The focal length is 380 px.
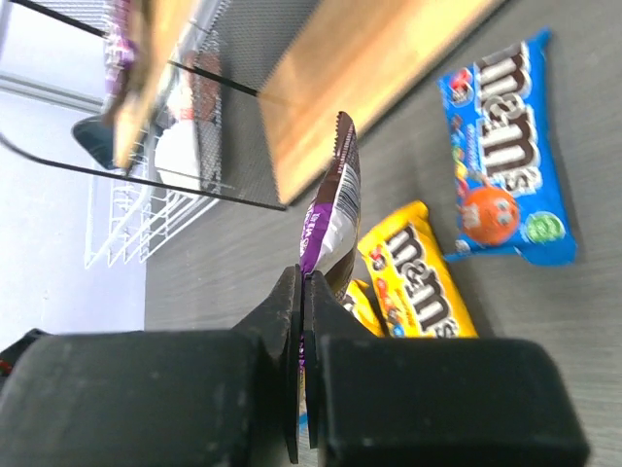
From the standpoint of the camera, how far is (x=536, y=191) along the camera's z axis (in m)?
0.189

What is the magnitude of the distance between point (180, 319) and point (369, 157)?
17.43 inches

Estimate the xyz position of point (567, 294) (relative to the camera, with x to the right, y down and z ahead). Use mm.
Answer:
(128, 31, 190)

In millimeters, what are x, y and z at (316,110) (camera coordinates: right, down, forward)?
(4, -112, 347)

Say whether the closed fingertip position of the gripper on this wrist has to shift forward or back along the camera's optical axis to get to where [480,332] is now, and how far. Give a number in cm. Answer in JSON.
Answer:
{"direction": "forward", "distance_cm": 7.3}

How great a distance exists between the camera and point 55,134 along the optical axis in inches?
31.54

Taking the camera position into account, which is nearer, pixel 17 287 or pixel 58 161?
pixel 17 287

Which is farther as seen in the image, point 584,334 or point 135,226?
point 135,226

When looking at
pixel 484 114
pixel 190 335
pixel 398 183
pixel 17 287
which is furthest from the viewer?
pixel 17 287

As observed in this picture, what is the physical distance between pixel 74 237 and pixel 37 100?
304 millimetres

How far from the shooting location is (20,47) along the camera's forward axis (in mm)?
693

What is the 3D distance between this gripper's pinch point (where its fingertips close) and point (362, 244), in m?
0.141

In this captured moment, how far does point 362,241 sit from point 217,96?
35.1 centimetres

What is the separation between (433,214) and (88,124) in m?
0.625

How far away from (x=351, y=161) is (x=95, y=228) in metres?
0.786

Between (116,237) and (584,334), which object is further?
(116,237)

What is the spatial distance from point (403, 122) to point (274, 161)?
156mm

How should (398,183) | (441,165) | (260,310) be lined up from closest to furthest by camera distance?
1. (260,310)
2. (441,165)
3. (398,183)

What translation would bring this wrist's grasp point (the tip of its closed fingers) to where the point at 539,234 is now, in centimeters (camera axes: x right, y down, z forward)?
(11.6, -1.7, 3.9)

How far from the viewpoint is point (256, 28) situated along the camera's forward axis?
48.4 cm

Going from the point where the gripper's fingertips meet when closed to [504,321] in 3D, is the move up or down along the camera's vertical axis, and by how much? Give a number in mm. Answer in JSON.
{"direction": "down", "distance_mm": 32}

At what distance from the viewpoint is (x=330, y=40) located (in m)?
0.339

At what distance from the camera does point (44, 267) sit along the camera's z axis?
0.734m

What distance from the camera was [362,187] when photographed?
0.312 meters

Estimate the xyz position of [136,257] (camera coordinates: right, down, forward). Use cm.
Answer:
(-38.8, 5.4, 83.7)

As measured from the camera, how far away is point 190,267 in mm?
592

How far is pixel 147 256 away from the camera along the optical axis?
0.781 m
